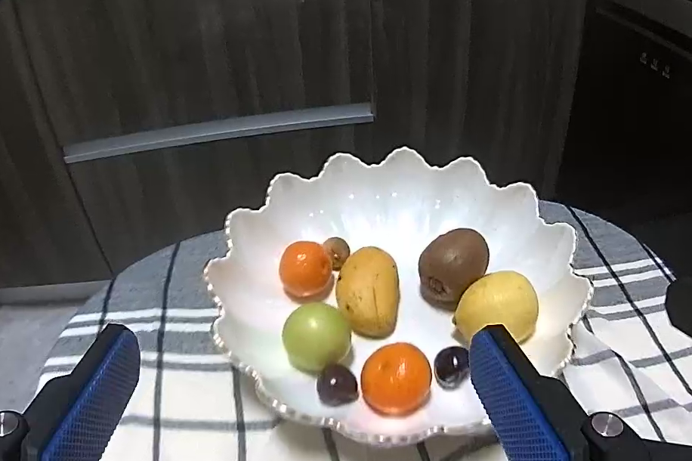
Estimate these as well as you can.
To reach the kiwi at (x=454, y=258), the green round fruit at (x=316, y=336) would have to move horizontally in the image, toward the right.
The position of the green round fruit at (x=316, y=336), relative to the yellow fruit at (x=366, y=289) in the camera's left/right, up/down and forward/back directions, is 39 millimeters to the left, 24 millimeters down and 42 millimeters back.
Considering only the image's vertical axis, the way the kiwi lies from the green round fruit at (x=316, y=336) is up.
